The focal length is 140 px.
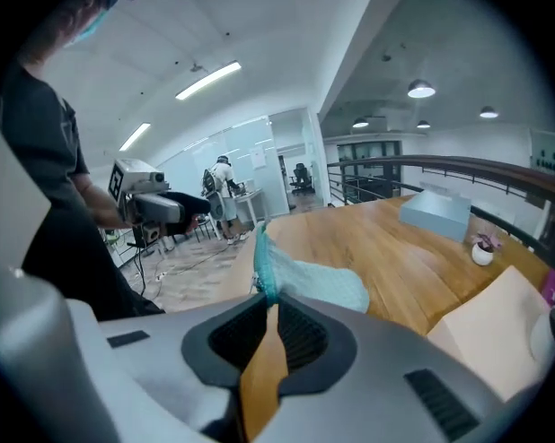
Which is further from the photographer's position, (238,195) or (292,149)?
(292,149)

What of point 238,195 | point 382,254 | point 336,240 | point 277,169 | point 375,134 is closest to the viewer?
point 382,254

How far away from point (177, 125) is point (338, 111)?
16.700 feet

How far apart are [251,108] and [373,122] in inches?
159.75

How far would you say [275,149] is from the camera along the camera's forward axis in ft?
9.26

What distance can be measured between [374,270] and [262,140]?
3.21 m

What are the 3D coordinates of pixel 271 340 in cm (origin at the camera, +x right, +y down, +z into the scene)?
(-0.9, 19.8, 18.1)

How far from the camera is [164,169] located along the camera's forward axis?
3.21 meters

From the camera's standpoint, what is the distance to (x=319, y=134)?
2.59 m

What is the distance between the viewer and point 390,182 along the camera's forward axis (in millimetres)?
1008

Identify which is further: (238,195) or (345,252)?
(238,195)

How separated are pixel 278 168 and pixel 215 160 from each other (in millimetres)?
1582

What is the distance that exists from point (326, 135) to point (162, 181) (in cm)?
561.0

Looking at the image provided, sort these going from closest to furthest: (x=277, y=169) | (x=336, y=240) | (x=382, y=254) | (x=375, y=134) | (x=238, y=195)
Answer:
(x=382, y=254), (x=336, y=240), (x=238, y=195), (x=277, y=169), (x=375, y=134)

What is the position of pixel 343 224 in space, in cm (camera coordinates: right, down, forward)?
(25.4, 1.1, 49.2)

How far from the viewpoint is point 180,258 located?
236.4 cm

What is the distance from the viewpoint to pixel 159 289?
1.55m

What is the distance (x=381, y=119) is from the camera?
3.41 meters

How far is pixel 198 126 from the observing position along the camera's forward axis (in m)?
2.71

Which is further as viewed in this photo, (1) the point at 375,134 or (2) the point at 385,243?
(1) the point at 375,134

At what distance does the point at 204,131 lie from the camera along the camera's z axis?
2750 millimetres

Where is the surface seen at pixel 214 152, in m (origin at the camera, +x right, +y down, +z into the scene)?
(-1.549, -1.723, 2.963)

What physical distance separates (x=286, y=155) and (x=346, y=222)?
5366 mm
